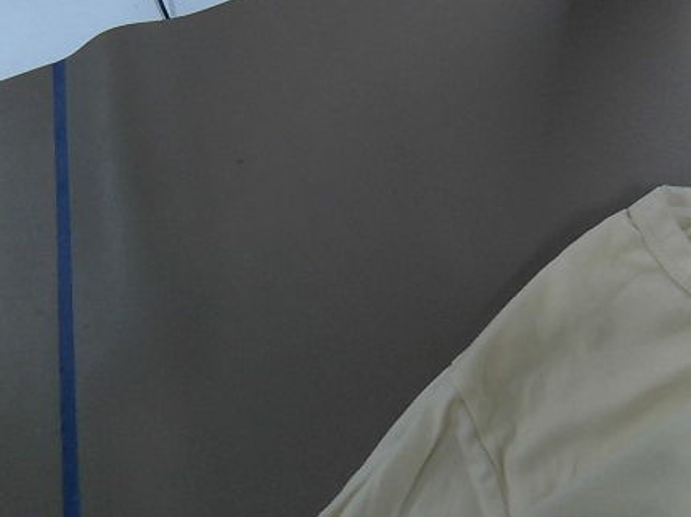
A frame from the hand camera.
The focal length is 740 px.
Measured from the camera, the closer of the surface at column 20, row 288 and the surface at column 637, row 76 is the surface at column 637, row 76.
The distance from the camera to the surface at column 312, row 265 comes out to 41 cm.
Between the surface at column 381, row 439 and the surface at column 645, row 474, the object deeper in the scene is the surface at column 381, row 439.
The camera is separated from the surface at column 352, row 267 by 40 cm.
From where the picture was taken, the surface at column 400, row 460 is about 35 cm away.
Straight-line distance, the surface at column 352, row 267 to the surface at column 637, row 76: 18 cm.
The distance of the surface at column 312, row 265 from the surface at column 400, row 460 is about 12 cm.
